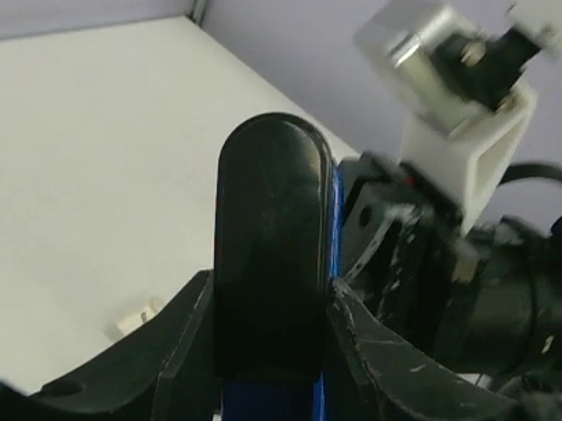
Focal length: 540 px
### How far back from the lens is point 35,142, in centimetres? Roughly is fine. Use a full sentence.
The estimated depth of point 35,142 from the camera is 59cm.

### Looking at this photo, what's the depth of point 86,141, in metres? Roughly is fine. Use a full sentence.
In this image, the depth of point 86,141 is roughly 0.62m.

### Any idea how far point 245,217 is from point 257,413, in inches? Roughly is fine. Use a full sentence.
In the real scene, point 245,217 and point 257,413 are separated by 2in, point to point.

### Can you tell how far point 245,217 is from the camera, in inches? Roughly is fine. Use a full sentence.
The depth of point 245,217 is 5in.

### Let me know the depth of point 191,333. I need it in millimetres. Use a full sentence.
Along the camera's viewing axis, point 191,333 is 99mm out.

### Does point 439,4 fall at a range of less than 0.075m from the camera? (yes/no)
no

